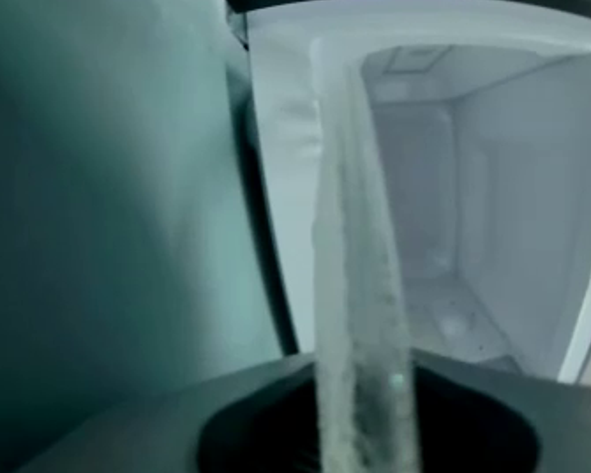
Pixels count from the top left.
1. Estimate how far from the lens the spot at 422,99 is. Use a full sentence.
From the lens, the spot at 422,99 is about 30.4 cm away.
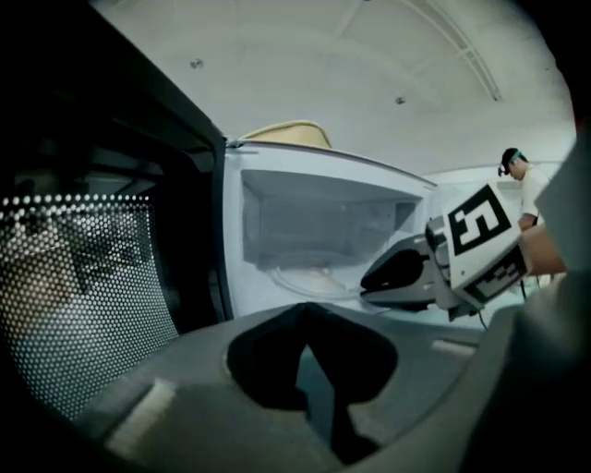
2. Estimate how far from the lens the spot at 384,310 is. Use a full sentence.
From the lens, the spot at 384,310 is about 19.3 cm away.
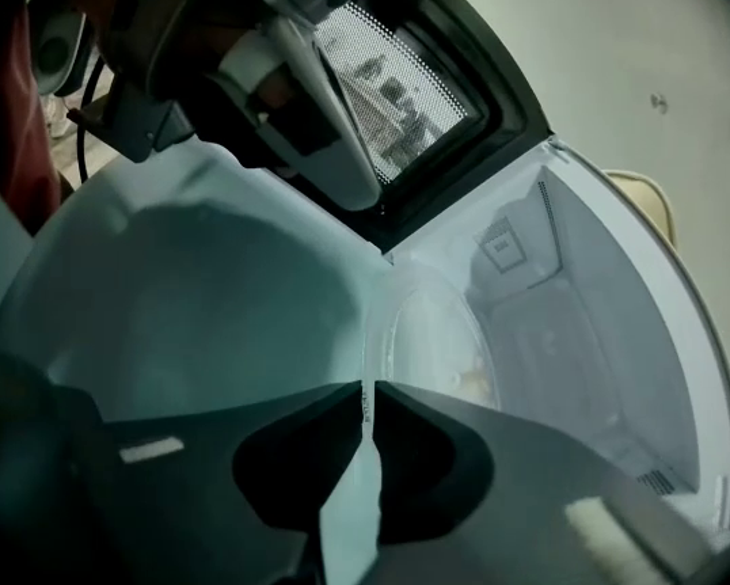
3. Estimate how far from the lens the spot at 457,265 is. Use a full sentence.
From the lens, the spot at 457,265 is about 29.4 cm away.
